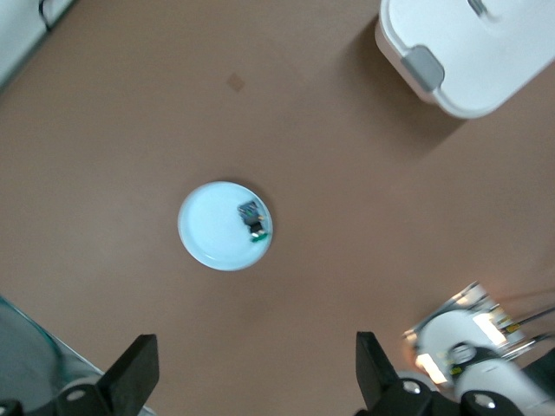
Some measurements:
Width of the plate please. Give it in centimetres. Number only. Answer: 19.0
